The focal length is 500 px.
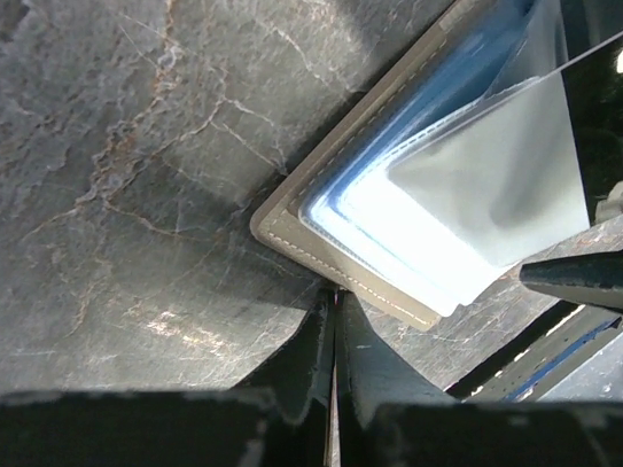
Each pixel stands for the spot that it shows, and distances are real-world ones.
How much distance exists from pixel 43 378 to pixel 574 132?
136mm

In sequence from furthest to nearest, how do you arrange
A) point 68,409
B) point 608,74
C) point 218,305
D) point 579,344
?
point 579,344 > point 218,305 > point 608,74 > point 68,409

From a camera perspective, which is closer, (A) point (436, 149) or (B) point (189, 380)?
(A) point (436, 149)

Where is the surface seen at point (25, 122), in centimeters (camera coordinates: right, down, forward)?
(-4.4, -1.7, 7.9)

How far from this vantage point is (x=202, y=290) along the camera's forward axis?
12.2cm

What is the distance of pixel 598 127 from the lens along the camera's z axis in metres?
0.11

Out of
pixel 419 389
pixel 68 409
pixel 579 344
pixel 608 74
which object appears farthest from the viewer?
pixel 579 344

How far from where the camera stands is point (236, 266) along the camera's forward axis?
12.2 cm

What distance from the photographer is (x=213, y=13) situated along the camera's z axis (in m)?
0.08

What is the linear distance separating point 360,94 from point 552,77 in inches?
1.61

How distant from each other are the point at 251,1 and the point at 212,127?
0.02 metres

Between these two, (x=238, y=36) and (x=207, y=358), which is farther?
(x=207, y=358)

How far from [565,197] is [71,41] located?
11.5 centimetres

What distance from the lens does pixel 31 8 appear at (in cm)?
6.9

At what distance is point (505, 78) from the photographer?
0.11 m

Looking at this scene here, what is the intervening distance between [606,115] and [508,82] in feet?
0.08

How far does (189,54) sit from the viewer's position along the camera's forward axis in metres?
0.08

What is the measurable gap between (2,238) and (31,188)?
0.01m

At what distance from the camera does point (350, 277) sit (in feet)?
0.45

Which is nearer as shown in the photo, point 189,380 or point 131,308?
point 131,308

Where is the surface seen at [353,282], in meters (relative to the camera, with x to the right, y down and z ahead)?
(0.012, 0.014, 0.140)

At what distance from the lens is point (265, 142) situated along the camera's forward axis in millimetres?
101

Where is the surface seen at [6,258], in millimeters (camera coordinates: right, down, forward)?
(-55, 5, 93)
